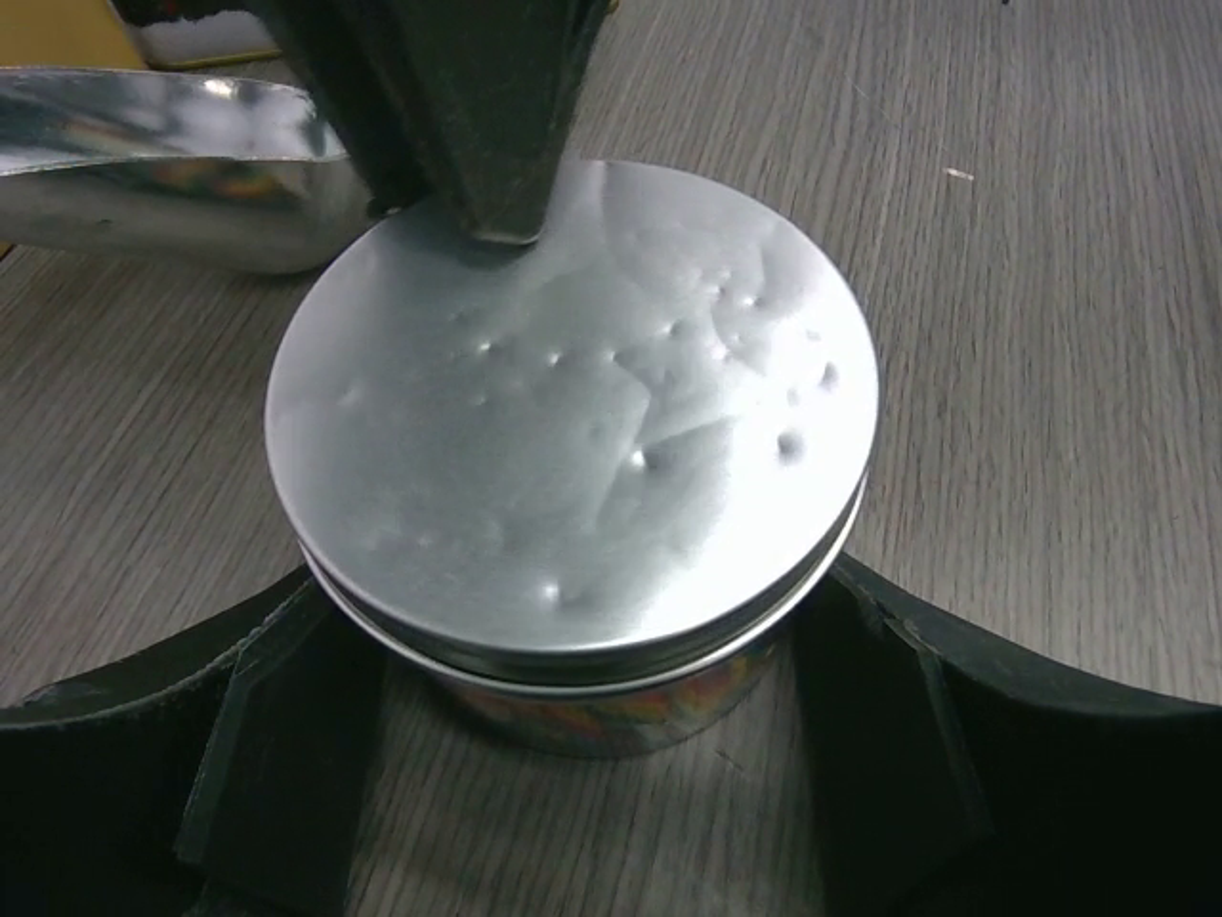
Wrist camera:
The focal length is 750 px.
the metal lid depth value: 9.2 cm
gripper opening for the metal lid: 7.6 cm
